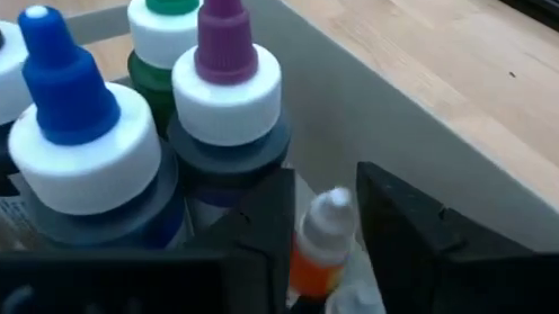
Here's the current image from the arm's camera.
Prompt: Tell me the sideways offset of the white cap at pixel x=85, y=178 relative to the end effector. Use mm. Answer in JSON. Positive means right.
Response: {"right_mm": -51}

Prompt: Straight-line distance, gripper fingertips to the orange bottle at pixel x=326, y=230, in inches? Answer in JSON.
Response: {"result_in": 0.6}

